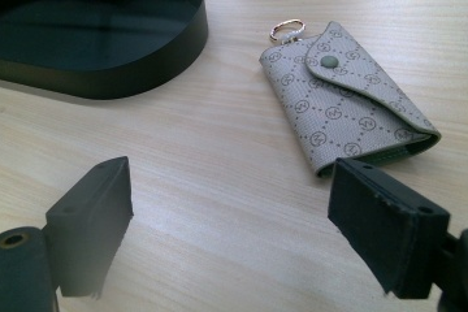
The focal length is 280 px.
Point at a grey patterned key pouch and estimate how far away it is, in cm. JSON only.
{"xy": [346, 98], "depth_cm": 16.1}
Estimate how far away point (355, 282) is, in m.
0.128
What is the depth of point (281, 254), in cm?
14.0
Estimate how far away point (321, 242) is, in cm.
14.0
